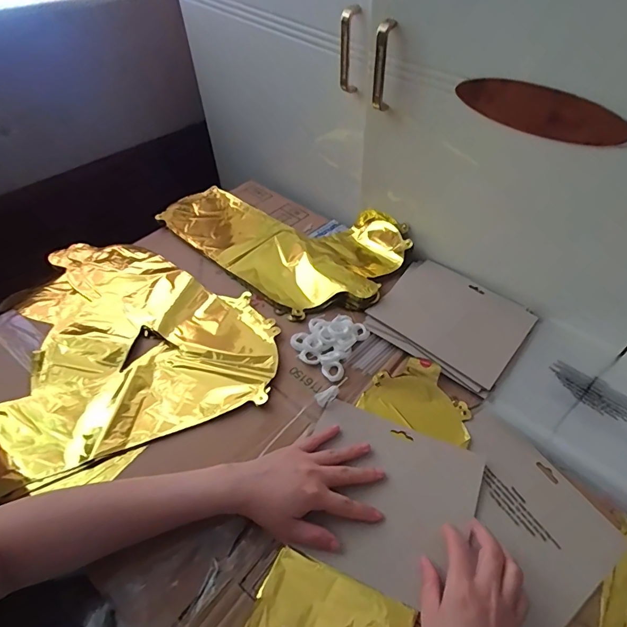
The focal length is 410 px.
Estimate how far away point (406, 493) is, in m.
0.433
